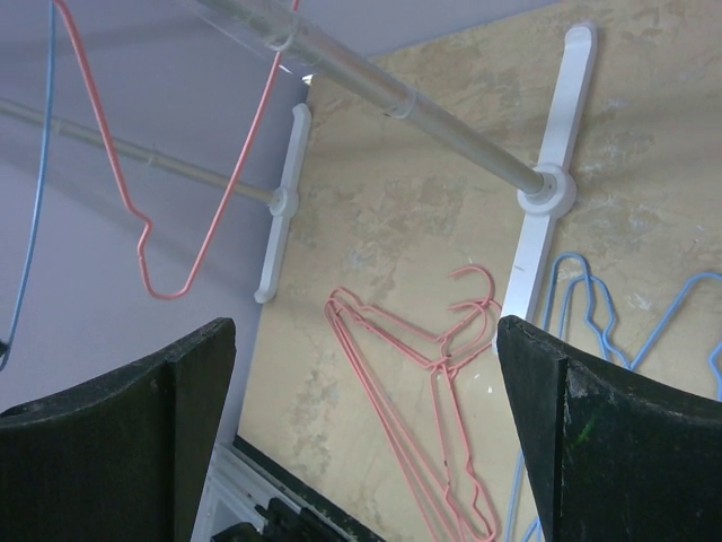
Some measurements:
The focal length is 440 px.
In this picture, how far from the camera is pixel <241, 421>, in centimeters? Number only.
83.5

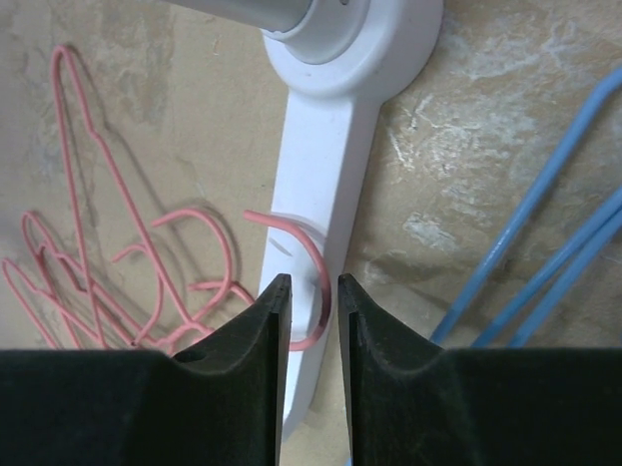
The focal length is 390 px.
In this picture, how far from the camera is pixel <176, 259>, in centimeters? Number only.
24.2

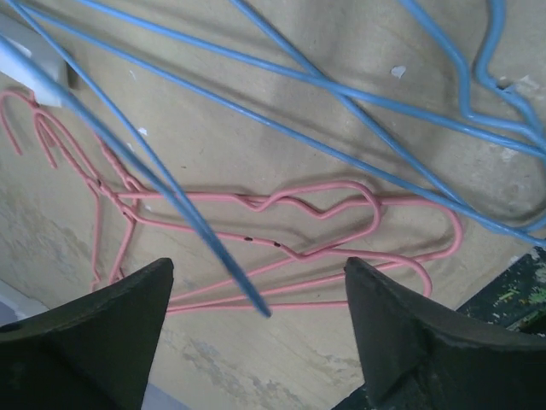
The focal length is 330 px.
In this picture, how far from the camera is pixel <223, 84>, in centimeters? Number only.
18.0

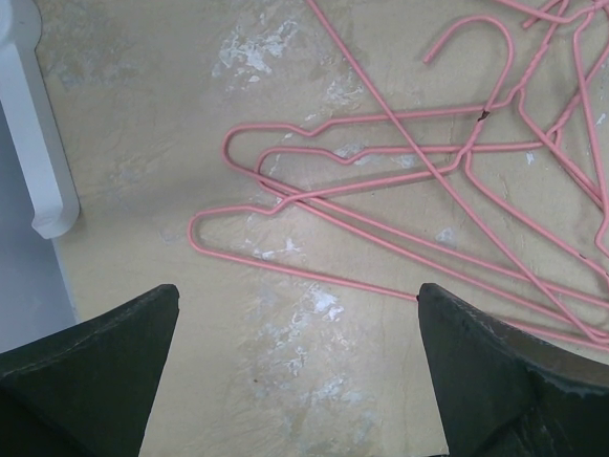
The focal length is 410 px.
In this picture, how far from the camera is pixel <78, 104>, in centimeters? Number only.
35.9

